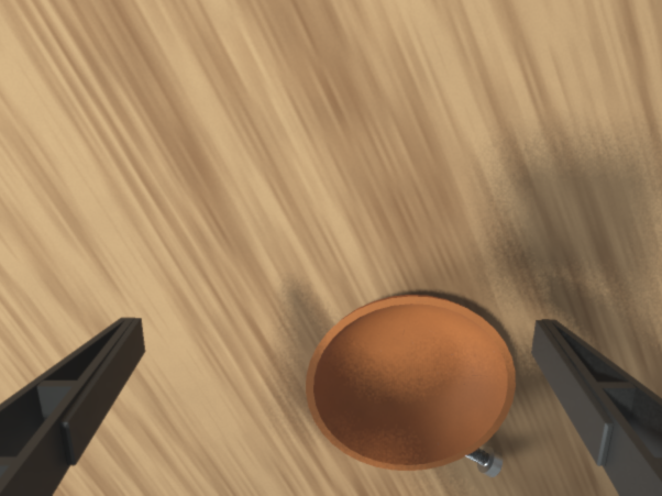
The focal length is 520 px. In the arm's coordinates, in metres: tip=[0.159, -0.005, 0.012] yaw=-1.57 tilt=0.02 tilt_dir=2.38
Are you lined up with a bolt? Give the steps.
Bolt: pixel (487, 461)
Going straight down, the gripper lands at: (344, 201)
Error right in the image ~ 0.064 m
Error up in the image ~ -0.116 m
Image right, in the arm's axes = (cos(yaw), sin(yaw)) = (cos(-1.57), sin(-1.57)) = (0.001, -1.000)
Image up, in the arm's axes = (-sin(yaw), cos(yaw)) = (1.000, 0.001)
Move = error right * image right + error up * image up = 0.064 * (0.001, -1.000) + (-0.116) * (1.000, 0.001) = (-0.116, -0.064) m
Target = tip + move = (0.159, -0.005) + (-0.116, -0.064) = (0.043, -0.069) m
Length of the move = sqrt((-0.116)**2 + (-0.064)**2) = 0.132 m
Lined up (within 0.02 m)? 0.132 >= 0.02, so no
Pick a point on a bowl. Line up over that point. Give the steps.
Bowl: pixel (410, 383)
Going straight down, the gripper lands at: (344, 201)
Error right in the image ~ 0.029 m
Error up in the image ~ -0.079 m
Image right, in the arm's axes = (cos(yaw), sin(yaw)) = (cos(-1.57), sin(-1.57)) = (0.001, -1.000)
Image up, in the arm's axes = (-sin(yaw), cos(yaw)) = (1.000, 0.001)
Move = error right * image right + error up * image up = 0.029 * (0.001, -1.000) + (-0.079) * (1.000, 0.001) = (-0.079, -0.029) m
Target = tip + move = (0.159, -0.005) + (-0.079, -0.029) = (0.080, -0.034) m
Length of the move = sqrt((-0.079)**2 + (-0.029)**2) = 0.084 m
Already lined up (within 0.02 m)? 0.084 >= 0.02, so no
